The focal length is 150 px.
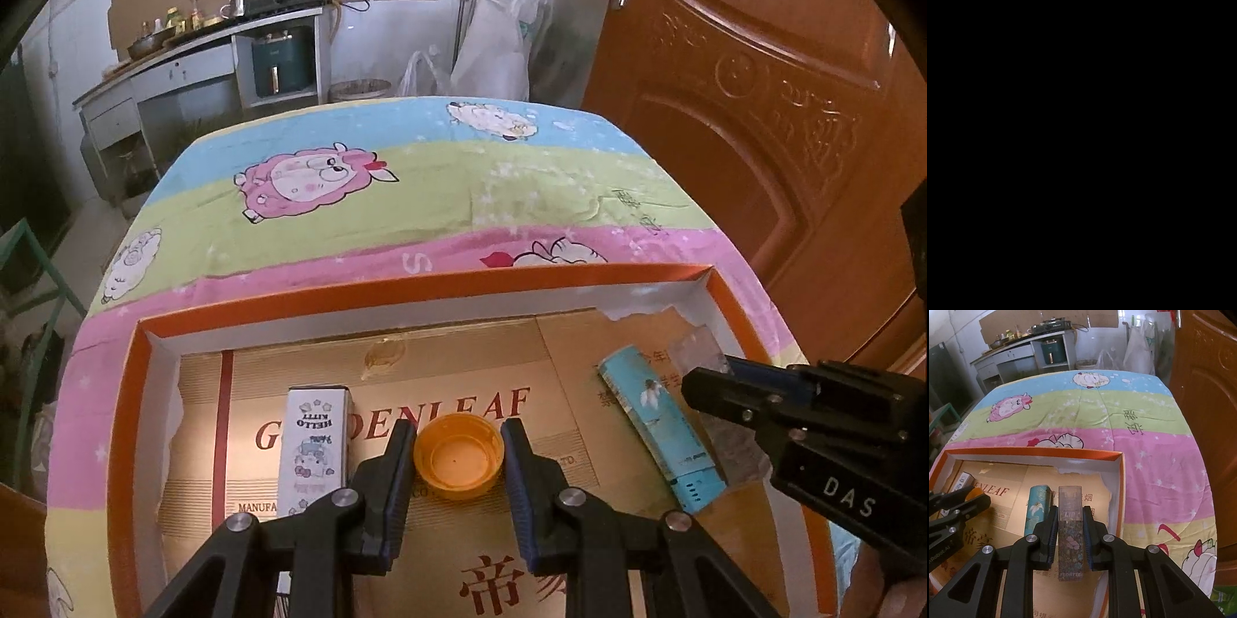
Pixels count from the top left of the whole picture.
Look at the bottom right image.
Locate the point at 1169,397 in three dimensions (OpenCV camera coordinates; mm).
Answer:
(194, -149, 257)

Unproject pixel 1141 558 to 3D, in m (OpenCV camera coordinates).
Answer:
(0.032, 0.049, 0.061)

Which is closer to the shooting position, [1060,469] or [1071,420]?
[1060,469]

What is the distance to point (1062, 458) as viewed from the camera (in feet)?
0.51

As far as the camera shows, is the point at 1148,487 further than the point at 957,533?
Yes

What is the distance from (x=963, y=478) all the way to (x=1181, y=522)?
28.6 centimetres

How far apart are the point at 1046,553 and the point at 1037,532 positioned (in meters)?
0.02

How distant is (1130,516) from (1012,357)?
1.69 meters

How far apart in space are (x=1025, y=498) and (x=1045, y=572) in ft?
0.27

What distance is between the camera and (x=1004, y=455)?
0.17 m

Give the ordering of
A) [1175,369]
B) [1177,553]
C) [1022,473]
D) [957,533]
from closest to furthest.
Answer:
[957,533], [1177,553], [1022,473], [1175,369]

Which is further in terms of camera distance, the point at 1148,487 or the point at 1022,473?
the point at 1022,473

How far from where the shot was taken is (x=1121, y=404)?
24.0 centimetres

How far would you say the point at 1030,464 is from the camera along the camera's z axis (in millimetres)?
175

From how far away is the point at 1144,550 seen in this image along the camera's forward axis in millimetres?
67

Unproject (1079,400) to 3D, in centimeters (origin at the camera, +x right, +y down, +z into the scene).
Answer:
(-0.5, -11.9, 25.5)

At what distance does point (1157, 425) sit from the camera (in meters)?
0.20

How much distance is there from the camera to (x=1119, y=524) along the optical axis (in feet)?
0.34

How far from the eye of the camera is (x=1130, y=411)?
8.88 inches

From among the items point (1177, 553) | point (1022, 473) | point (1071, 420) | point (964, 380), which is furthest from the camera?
point (964, 380)

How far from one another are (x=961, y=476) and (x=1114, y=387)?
330 mm

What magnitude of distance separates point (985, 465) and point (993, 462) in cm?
1.7

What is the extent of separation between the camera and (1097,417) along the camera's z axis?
22.0cm
